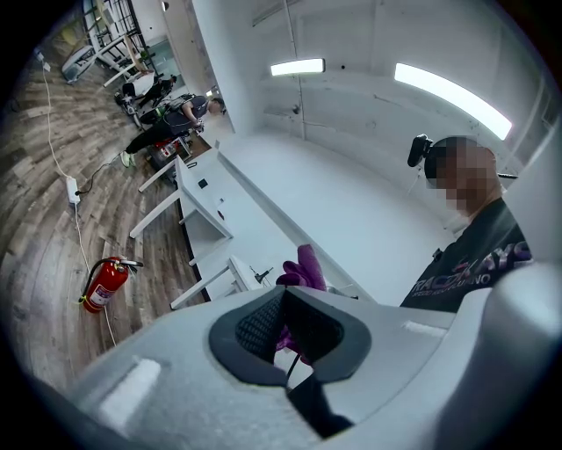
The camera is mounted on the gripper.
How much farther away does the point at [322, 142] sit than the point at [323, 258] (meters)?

About 0.90 m

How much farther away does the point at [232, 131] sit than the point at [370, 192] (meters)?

About 1.65 m

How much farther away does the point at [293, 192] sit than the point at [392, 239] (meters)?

About 0.59 m

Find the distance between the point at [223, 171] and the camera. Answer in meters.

About 2.69 m

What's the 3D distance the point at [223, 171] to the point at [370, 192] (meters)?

About 2.82 m

